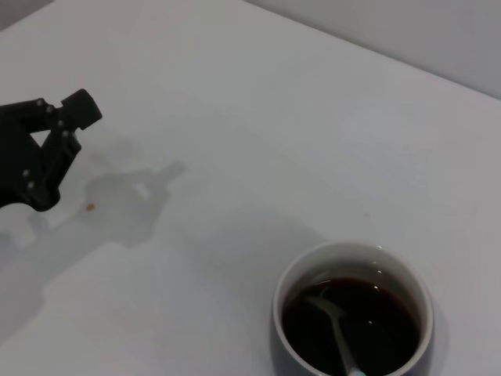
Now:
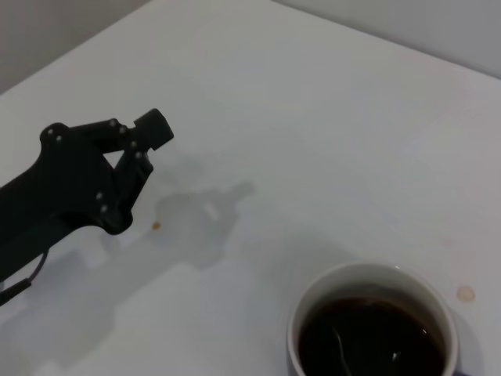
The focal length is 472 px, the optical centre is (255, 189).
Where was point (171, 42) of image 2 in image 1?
[102, 23]
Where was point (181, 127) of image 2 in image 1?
[112, 109]
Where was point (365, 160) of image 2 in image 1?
[290, 143]
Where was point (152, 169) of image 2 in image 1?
[79, 148]
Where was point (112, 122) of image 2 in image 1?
[39, 102]
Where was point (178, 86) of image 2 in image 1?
[109, 68]
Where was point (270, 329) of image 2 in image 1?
[198, 300]
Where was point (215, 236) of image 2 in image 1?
[146, 215]
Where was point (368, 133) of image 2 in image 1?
[293, 118]
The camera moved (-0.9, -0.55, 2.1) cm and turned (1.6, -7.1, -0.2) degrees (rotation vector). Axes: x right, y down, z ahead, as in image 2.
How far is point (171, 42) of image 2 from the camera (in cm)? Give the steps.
Match in image 1: (102, 23)
Lens distortion: small
With the camera's turn undone = (102, 23) rotated by (-1.6, 7.1, 0.2) degrees = (166, 42)
Parallax in x = 166 - 171 = -5 px, too small to triangulate
Depth by eye ≈ 58.5 cm
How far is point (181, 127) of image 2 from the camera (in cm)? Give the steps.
Match in image 1: (112, 109)
Lens distortion: small
With the camera's turn undone = (112, 109) rotated by (-1.6, 7.1, 0.2) degrees = (175, 124)
Parallax in x = 175 - 181 = -6 px, too small to triangulate
Depth by eye ≈ 47.8 cm
